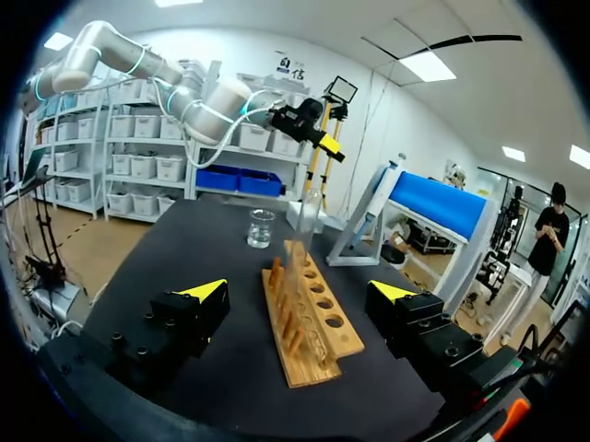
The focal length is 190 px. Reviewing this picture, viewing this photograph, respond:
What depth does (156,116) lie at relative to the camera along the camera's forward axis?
4.477ft

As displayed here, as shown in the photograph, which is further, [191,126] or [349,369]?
[191,126]

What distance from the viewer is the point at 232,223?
0.588 m

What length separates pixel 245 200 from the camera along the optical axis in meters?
2.188

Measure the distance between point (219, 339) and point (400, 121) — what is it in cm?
344.4

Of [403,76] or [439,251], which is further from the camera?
[439,251]

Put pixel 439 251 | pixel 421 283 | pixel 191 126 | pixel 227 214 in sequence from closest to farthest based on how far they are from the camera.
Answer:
1. pixel 191 126
2. pixel 227 214
3. pixel 421 283
4. pixel 439 251

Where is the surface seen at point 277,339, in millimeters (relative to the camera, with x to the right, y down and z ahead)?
(-30, 171, 226)

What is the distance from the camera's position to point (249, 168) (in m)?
2.283

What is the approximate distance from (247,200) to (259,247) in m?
1.806

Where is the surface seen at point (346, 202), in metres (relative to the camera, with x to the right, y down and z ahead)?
(0.699, -0.190, 2.818)

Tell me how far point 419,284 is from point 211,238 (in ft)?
7.421

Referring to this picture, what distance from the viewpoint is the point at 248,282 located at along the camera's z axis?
1.147ft

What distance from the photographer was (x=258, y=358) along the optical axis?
0.199m

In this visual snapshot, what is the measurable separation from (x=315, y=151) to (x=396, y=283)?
5.146ft

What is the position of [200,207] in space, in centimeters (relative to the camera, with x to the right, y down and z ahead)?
(-35.6, -2.6, 64.3)

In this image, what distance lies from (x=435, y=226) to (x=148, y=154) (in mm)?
3158

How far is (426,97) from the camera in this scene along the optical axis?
7.677ft

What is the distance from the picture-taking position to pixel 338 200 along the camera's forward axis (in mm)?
2773

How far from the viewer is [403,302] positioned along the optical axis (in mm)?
75

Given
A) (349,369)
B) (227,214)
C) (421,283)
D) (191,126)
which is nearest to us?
(349,369)

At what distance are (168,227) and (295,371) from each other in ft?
1.556
